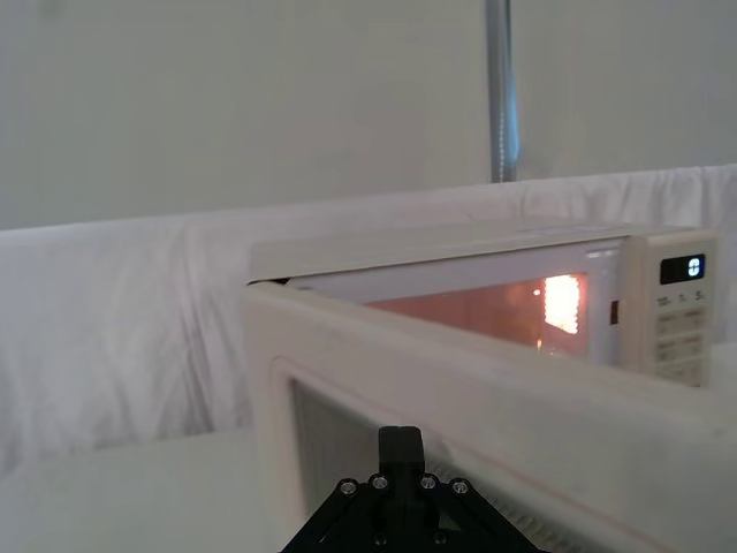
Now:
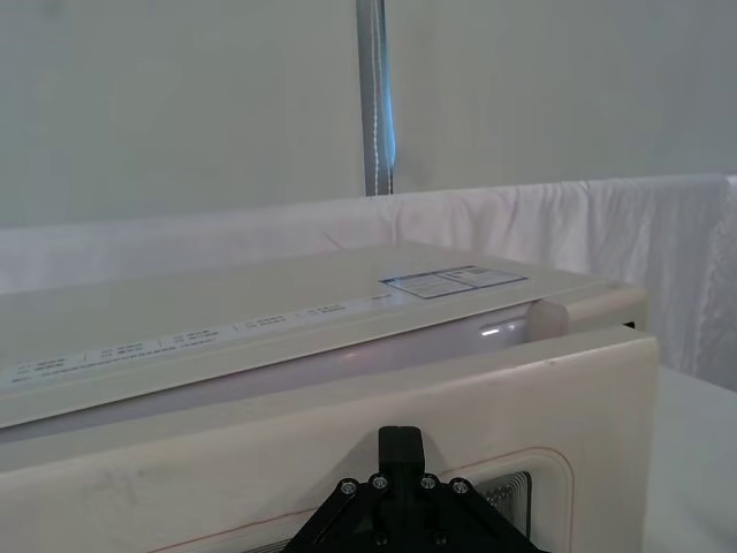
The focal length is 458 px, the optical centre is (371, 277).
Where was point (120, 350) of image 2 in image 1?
[370, 254]
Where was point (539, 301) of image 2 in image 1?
[629, 237]
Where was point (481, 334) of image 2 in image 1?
[587, 257]
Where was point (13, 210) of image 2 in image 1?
[238, 199]
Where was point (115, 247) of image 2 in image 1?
[321, 218]
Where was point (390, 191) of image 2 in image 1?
[514, 180]
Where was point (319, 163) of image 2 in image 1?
[453, 160]
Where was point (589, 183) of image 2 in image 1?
[704, 169]
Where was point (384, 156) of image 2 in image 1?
[508, 152]
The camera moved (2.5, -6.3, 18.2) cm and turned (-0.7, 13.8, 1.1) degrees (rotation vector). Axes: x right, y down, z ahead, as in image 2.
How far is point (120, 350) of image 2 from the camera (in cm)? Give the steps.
In image 1: (370, 254)
Lens distortion: small
Without the rotation = (370, 254) rotated by (0.7, -13.8, -1.1) degrees = (257, 249)
Disparity in x = 257 - 120 = 137 px
Pixels from centre = 257 - 371 = -114 px
Depth = (focal length * move right - pixels from centre * move ahead) / disparity = (458 * 2.5 - (-114) * 18.2) / 137 = (1145 - (-2074.8)) / 137 = 3219.8 / 137 = 23.5 cm
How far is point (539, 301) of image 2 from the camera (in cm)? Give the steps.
In image 1: (629, 237)
Lens distortion: small
Without the rotation = (629, 237) rotated by (0.7, -13.8, -1.1) degrees = (498, 232)
Disparity in y = 232 - 301 = -69 px
Pixels from centre = 232 - 277 = -45 px
Depth = (focal length * move down - pixels from centre * move ahead) / disparity = (458 * (-6.3) - (-45) * 18.2) / (-69) = (-2885.4 - (-819)) / (-69) = -2066.4 / (-69) = 29.9 cm
